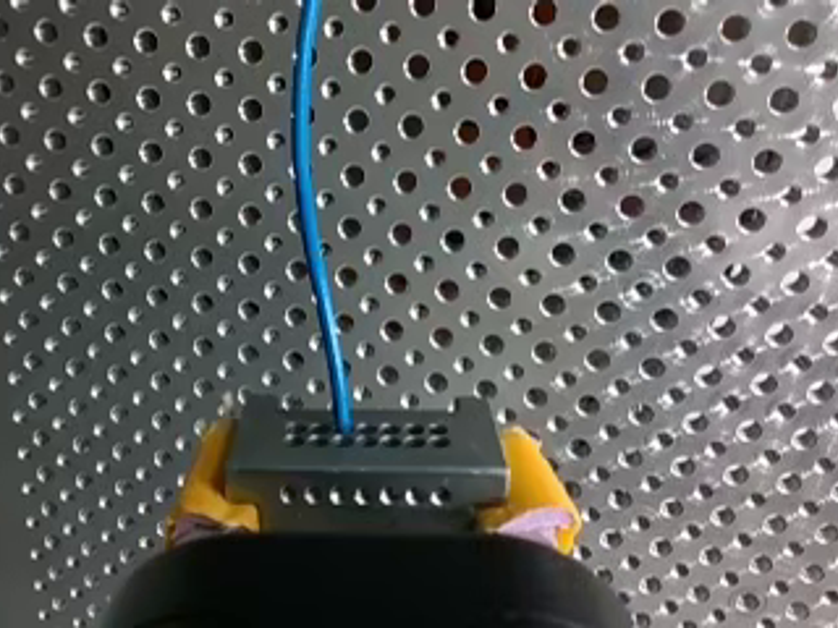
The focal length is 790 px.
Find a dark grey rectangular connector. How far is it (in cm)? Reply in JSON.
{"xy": [401, 477], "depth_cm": 11.1}
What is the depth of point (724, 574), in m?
0.331
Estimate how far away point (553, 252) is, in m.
0.296
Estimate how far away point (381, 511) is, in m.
0.114
